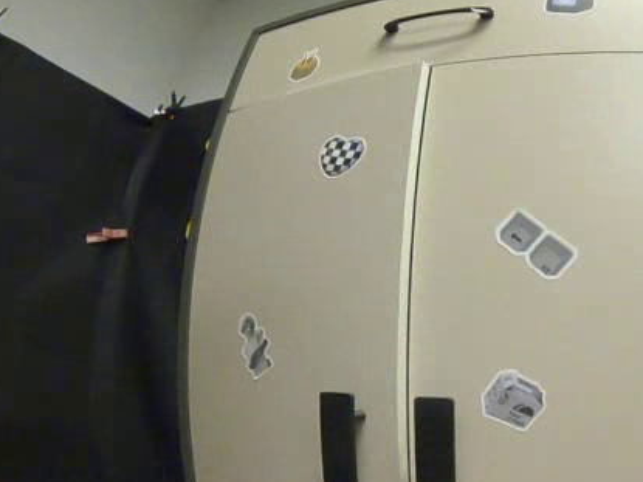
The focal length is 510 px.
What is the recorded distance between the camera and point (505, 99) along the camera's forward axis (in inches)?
14.52

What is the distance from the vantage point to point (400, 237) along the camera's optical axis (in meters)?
0.31

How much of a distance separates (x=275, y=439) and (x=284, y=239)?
165mm

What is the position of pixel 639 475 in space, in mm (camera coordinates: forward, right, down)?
(244, 201, 175)

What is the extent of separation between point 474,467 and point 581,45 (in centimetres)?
39.2

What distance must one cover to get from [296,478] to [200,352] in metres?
0.15

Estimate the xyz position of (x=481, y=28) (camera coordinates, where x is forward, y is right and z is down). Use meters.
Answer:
(0.408, 0.120, -0.225)

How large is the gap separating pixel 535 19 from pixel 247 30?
1.17m

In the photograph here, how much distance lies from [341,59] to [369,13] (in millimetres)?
73

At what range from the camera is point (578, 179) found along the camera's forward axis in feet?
1.05

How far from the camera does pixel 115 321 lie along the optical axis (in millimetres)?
1054

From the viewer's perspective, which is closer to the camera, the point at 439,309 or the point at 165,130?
the point at 439,309

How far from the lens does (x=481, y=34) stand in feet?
1.33

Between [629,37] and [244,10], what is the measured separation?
136.2 cm

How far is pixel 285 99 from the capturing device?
438 mm

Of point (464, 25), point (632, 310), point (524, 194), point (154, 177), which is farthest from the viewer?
point (154, 177)

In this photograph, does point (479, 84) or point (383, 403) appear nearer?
point (383, 403)

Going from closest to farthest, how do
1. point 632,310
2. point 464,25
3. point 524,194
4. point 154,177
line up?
point 632,310
point 524,194
point 464,25
point 154,177

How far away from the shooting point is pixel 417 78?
13.62 inches

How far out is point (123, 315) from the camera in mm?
1070

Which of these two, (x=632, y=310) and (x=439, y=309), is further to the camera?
(x=439, y=309)

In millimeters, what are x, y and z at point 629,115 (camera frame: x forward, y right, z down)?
(317, 217, -120)

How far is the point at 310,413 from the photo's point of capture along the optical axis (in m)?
0.33
